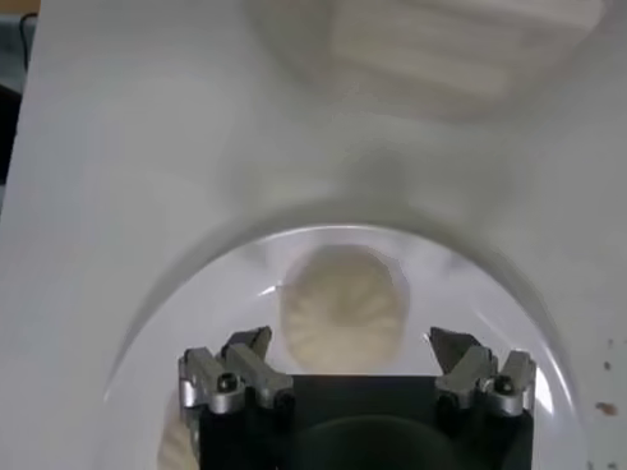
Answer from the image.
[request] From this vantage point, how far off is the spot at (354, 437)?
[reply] 130 millimeters
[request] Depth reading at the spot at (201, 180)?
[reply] 312 millimeters
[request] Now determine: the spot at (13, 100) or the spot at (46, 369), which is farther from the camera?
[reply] The spot at (13, 100)
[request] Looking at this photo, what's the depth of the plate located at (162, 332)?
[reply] 281 millimeters
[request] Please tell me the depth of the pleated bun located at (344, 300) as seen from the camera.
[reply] 291 millimeters
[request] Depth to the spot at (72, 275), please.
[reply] 302 millimeters
